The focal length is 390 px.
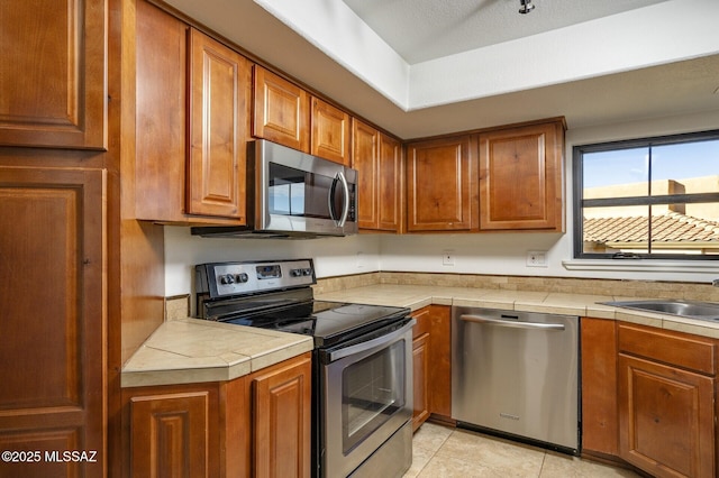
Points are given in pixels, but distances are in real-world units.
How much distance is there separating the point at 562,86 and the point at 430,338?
5.24ft

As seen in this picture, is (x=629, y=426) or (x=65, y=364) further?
(x=629, y=426)

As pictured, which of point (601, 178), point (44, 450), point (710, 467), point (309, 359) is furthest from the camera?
point (601, 178)

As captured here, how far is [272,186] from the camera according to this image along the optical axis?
1677mm

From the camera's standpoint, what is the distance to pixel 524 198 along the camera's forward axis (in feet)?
8.30

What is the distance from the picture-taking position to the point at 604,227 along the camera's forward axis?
261cm

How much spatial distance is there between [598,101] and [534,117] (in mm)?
354

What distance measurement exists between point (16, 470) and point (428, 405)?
6.68 ft

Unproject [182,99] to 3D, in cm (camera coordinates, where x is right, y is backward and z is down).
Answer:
(-64, -141, -50)

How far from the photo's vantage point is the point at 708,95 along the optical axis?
2062mm

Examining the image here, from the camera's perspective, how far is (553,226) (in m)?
2.44

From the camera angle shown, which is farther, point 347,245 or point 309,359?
point 347,245

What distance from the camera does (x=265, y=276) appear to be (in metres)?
2.05

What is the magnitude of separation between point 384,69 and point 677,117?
183 centimetres

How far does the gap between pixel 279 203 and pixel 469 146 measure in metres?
1.57

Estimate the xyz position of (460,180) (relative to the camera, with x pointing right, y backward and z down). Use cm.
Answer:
(71, -274, -41)

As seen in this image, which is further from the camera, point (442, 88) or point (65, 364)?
point (442, 88)

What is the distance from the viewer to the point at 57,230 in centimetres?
104

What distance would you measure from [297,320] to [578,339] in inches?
59.3

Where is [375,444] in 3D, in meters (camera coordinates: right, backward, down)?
(0.07, -1.73, 0.91)

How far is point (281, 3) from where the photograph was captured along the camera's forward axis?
1.40 metres

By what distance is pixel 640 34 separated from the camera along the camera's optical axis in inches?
68.6

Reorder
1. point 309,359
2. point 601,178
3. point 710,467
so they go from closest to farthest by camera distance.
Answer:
point 309,359, point 710,467, point 601,178
